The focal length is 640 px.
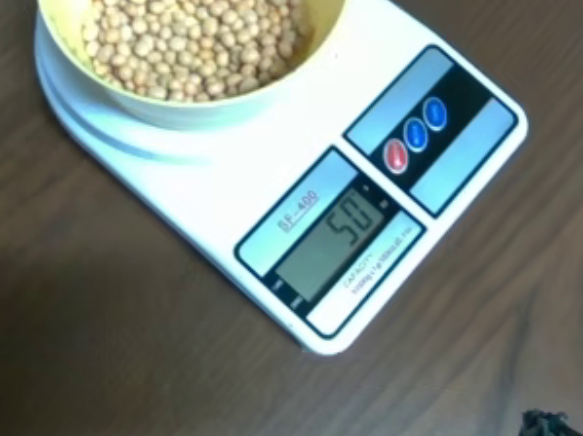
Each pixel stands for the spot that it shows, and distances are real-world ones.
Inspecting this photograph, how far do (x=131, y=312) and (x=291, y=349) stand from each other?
2.77 inches

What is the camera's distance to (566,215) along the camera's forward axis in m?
0.31

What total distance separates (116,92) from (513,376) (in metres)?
0.20

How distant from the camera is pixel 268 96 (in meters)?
0.23

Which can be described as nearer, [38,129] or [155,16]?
[155,16]

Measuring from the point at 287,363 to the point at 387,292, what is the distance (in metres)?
0.05

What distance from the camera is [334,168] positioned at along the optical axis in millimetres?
281

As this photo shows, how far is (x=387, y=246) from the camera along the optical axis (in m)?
0.28

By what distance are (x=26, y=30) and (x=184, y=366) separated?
0.19 m

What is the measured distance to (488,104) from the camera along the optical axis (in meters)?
0.30

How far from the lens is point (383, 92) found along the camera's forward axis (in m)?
0.30

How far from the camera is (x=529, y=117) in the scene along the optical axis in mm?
325

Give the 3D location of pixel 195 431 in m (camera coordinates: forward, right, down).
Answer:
(0.253, -0.039, 0.087)

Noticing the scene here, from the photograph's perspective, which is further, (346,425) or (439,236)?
(439,236)

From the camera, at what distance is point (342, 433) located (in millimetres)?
260

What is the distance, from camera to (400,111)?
295mm

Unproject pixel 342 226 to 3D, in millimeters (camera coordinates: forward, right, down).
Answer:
(274, 20, 4)

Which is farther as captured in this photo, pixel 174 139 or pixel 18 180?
pixel 18 180

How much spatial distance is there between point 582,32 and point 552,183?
9.1cm

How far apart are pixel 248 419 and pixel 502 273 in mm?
130

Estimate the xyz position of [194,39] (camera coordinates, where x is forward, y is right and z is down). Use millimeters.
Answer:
(267, -42, -75)
